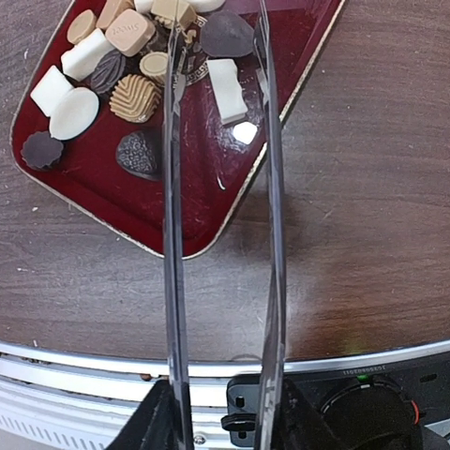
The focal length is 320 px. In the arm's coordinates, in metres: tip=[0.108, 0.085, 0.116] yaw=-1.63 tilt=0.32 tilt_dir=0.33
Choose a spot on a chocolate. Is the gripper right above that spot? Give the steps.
Chocolate: pixel (42, 150)
Spot straight below the gripper: (245, 285)
Offset right in the picture ≈ -0.129 m
Offset up in the picture ≈ 0.094 m
Picture right, in the arm's axes = (cos(yaw), sin(yaw)) = (cos(-1.63), sin(-1.63)) = (-0.059, -0.998)
Picture up, in the arm's axes = (-sin(yaw), cos(yaw)) = (0.998, -0.059)
Move = offset right × picture right + offset up × picture up = -0.129 × (-0.059, -0.998) + 0.094 × (0.998, -0.059) = (0.101, 0.123) m
Target = tip + move = (0.108, 0.085) + (0.101, 0.123) = (0.209, 0.208) m
Length of the move = √(0.101² + 0.123²) = 0.159 m
Lined up (within 0.02 m)? 0.159 ≥ 0.02, so no
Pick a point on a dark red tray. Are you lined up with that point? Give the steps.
Dark red tray: pixel (219, 166)
Spot straight below the gripper: (245, 285)
Offset right in the picture ≈ -0.015 m
Offset up in the picture ≈ 0.076 m
Picture right, in the arm's axes = (cos(yaw), sin(yaw)) = (cos(-1.63), sin(-1.63)) = (-0.059, -0.998)
Picture up, in the arm's axes = (-sin(yaw), cos(yaw)) = (0.998, -0.059)
Move = offset right × picture right + offset up × picture up = -0.015 × (-0.059, -0.998) + 0.076 × (0.998, -0.059) = (0.077, 0.010) m
Target = tip + move = (0.108, 0.085) + (0.077, 0.010) = (0.185, 0.095) m
Length of the move = √(0.077² + 0.010²) = 0.078 m
Lined up (within 0.02 m)? 0.078 ≥ 0.02, so no
